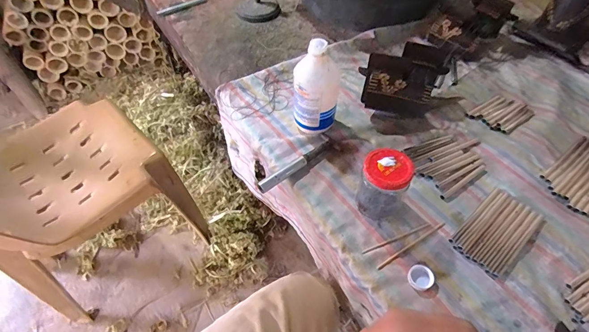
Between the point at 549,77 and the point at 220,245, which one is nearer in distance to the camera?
the point at 549,77

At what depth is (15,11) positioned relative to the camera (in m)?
1.110

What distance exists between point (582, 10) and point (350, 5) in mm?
450

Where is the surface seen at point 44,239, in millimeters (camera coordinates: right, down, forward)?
(-470, 137, 651)

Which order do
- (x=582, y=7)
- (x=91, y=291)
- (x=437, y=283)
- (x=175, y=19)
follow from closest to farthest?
1. (x=437, y=283)
2. (x=582, y=7)
3. (x=175, y=19)
4. (x=91, y=291)

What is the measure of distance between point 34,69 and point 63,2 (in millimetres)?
313

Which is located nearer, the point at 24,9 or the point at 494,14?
the point at 494,14

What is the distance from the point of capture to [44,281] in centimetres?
77.6

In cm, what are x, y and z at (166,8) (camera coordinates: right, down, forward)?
(-33.1, -40.4, 89.2)

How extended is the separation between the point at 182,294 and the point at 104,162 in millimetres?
430

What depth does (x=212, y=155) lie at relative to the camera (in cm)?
108.4

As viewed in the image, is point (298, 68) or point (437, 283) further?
point (298, 68)

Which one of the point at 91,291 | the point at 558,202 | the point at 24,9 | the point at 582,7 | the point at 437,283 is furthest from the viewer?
the point at 24,9

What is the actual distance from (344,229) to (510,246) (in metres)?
0.224

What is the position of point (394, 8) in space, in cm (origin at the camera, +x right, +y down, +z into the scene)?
(21.5, -33.8, 74.6)

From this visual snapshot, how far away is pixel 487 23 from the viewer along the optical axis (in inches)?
27.25

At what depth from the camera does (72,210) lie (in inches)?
29.03

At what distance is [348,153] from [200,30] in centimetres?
49.9

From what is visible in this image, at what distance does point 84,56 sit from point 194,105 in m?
0.612

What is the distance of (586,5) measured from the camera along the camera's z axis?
670 mm

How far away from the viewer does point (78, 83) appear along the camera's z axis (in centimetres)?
145.8

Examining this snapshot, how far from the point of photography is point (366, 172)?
18.29 inches

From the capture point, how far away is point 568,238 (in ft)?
1.566
